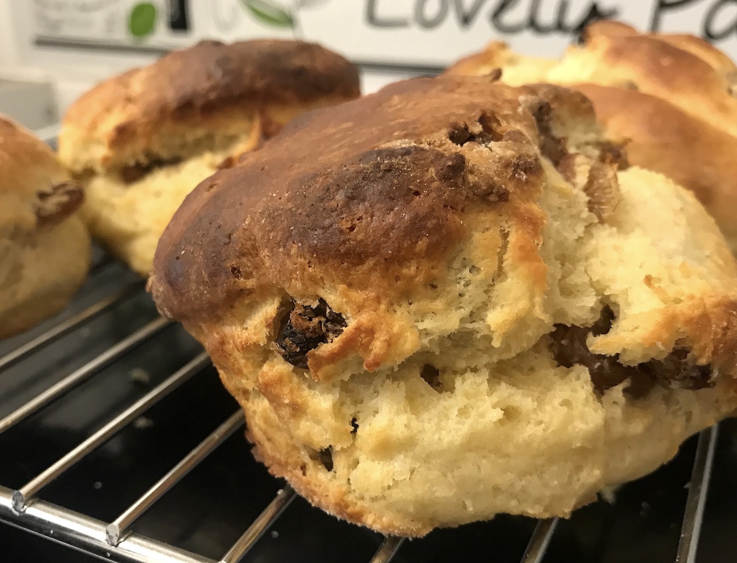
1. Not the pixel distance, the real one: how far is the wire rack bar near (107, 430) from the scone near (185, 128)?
approx 66 millimetres
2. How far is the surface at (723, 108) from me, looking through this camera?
Somewhere near 202 millimetres.
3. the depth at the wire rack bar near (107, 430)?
Looks like 179 millimetres.
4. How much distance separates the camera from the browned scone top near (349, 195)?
Maybe 153 millimetres.
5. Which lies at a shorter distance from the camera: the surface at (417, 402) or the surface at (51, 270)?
The surface at (417, 402) is in front.
